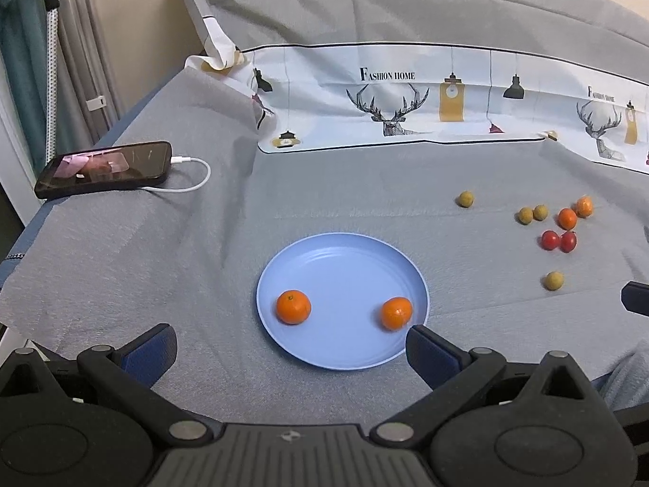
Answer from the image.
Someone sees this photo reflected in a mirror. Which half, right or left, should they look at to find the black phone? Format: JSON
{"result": "right"}
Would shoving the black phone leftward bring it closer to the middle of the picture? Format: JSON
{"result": "no"}
